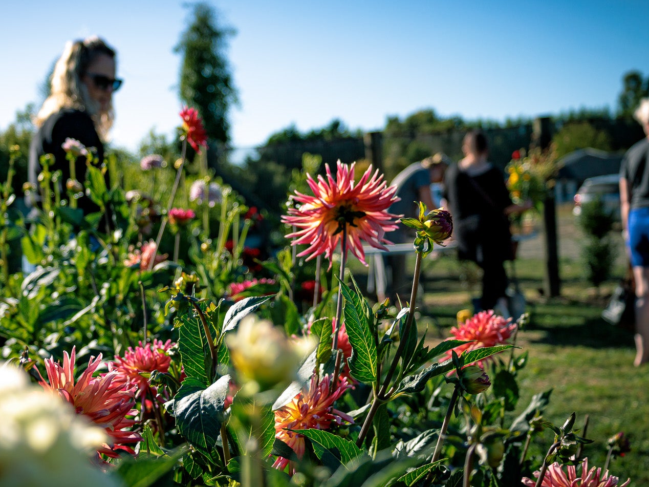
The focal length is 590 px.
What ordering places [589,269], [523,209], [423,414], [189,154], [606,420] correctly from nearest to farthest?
[423,414] → [606,420] → [189,154] → [523,209] → [589,269]

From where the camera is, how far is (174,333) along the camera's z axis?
92 cm

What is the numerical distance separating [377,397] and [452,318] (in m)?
5.08

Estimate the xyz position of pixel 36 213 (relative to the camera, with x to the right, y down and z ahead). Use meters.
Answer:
(-0.86, -0.09, 1.70)

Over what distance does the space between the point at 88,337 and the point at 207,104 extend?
22074mm

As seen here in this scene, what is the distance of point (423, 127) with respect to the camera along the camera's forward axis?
28.2m

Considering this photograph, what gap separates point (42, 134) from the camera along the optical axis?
2252mm

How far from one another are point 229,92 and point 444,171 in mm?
18769

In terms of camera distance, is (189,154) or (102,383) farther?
(189,154)

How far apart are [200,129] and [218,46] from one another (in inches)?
911

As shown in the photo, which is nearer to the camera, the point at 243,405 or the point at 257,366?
the point at 257,366

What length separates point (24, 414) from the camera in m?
0.27

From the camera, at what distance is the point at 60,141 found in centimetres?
220

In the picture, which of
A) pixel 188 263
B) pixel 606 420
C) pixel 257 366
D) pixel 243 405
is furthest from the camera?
pixel 606 420

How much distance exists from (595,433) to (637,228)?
4.83 feet

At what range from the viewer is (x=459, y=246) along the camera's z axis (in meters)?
4.65

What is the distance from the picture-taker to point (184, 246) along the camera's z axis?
2.91m

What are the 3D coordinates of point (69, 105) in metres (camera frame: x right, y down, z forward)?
(-1.09, -0.59, 2.44)

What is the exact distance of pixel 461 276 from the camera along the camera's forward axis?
7509 mm

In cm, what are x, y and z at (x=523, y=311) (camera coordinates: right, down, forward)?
(168, 58, 524)

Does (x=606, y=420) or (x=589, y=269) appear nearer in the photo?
(x=606, y=420)

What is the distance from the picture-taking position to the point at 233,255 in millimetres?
2037

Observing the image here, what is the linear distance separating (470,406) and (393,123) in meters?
28.3
